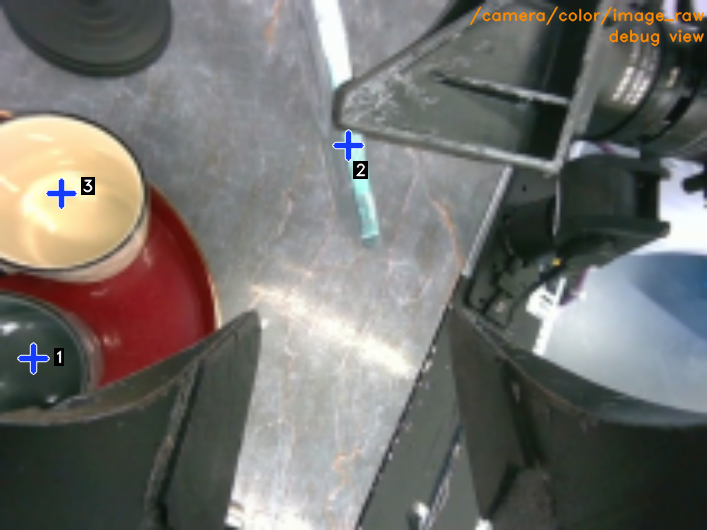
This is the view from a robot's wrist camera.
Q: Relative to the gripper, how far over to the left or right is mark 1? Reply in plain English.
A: That's 209 millimetres to the left.
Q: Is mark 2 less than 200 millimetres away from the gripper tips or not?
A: Yes
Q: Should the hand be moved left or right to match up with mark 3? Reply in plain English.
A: I'd say left.
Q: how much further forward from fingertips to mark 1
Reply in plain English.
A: Estimated 50 millimetres.
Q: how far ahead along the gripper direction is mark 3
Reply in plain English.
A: 144 millimetres ahead.
